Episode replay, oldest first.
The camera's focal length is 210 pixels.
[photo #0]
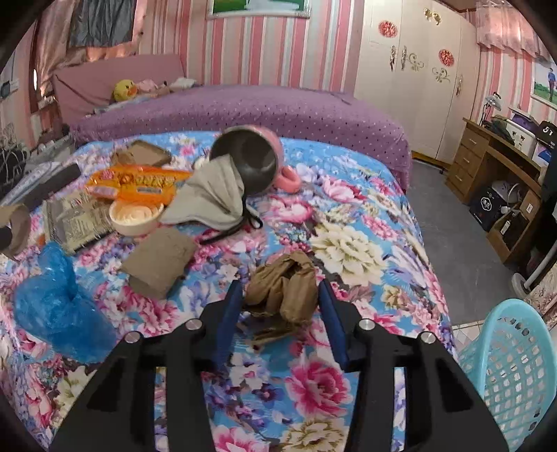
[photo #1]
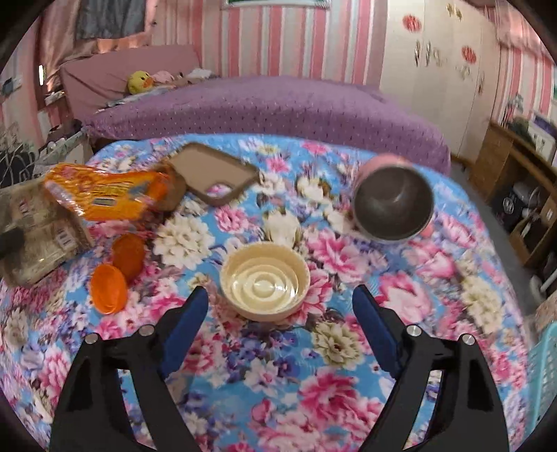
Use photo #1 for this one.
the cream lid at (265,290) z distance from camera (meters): 0.13
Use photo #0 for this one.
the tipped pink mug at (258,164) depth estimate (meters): 0.23
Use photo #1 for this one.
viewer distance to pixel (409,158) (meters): 0.75
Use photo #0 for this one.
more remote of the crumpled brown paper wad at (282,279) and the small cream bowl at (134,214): small cream bowl
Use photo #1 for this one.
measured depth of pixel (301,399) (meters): 0.09
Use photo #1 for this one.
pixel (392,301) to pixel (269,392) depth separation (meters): 0.04
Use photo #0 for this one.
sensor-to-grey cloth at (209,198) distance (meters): 0.19
